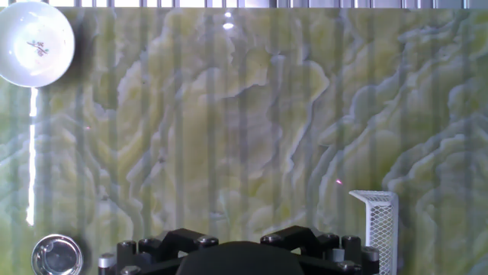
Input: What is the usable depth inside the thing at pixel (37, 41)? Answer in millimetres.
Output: 14 millimeters
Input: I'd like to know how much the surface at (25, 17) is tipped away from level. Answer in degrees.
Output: 22°
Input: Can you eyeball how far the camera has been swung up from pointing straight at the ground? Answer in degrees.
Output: 1°
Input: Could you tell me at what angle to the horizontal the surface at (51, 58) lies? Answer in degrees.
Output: 3°
